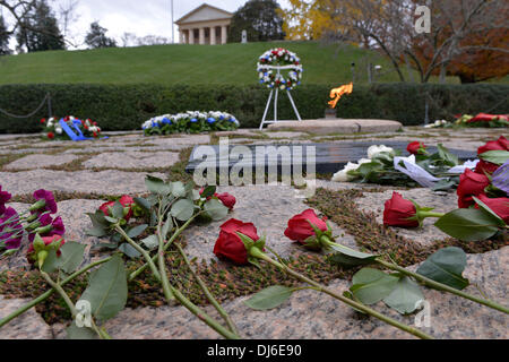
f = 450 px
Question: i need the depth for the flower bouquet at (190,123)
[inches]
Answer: It's about 188.0 inches away.

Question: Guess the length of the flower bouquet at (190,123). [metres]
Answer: Looks like 1.005 metres.

